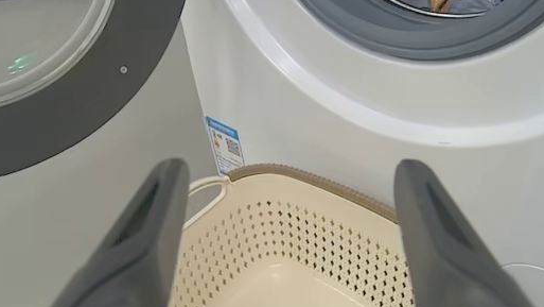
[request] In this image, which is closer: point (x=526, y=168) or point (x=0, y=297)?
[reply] Point (x=526, y=168).
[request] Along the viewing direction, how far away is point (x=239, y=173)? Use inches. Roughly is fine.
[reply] 24 in.
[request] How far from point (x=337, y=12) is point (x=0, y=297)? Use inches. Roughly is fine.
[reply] 22 in.
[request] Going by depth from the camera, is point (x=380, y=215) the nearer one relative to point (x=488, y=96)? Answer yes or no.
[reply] No.
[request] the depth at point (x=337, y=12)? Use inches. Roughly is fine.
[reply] 19 in.
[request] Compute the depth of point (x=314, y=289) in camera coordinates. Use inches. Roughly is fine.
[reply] 25 in.
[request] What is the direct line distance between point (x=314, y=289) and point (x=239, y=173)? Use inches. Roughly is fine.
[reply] 6 in.
